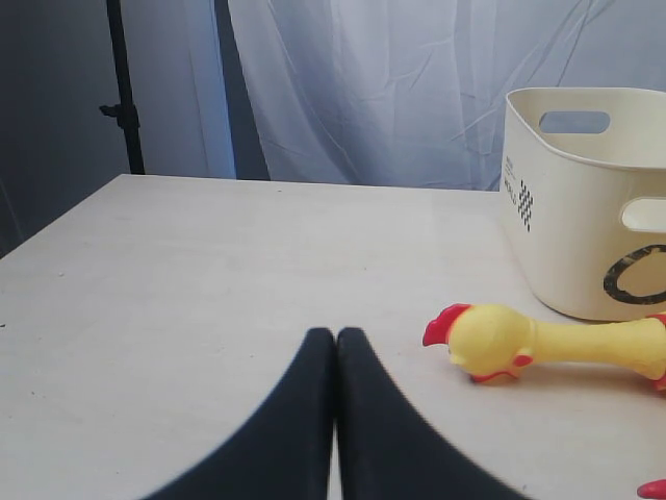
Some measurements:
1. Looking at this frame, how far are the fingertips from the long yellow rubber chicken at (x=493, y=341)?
259 millimetres.
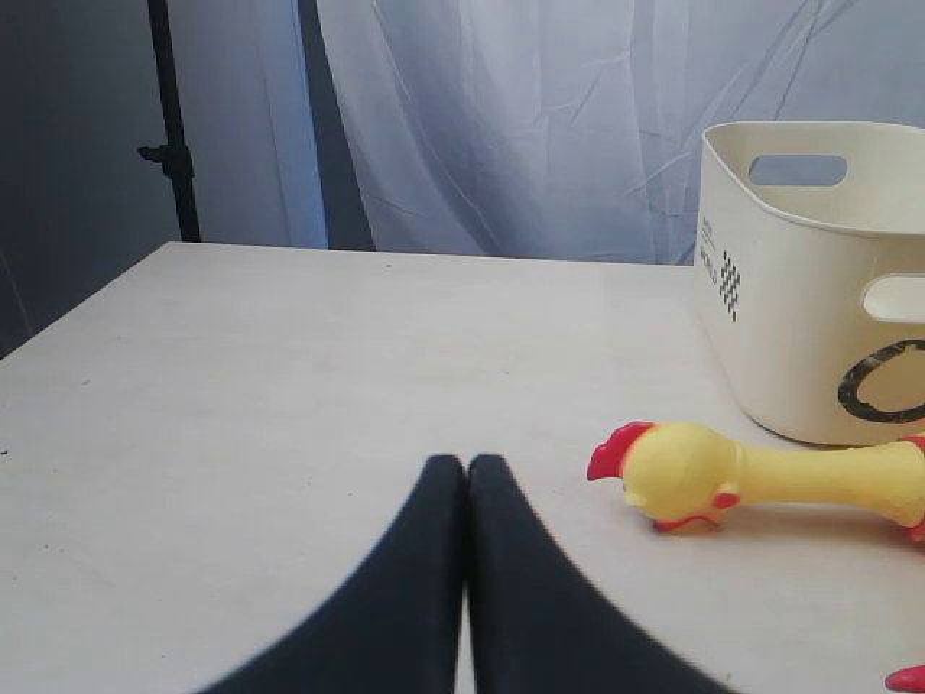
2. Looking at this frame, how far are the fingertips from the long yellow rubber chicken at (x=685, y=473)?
259 millimetres.
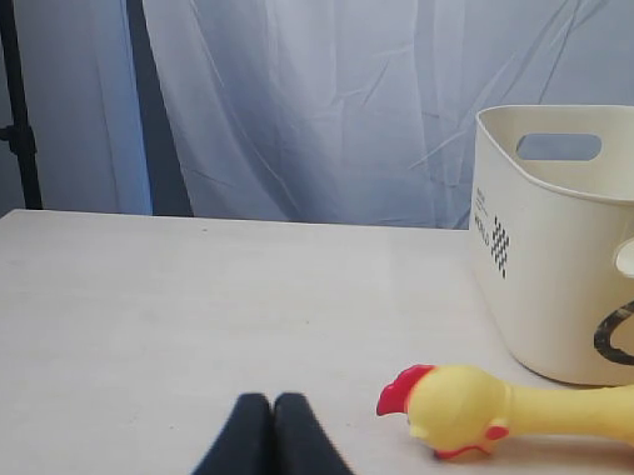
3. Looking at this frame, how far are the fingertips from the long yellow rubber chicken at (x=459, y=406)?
258 millimetres.
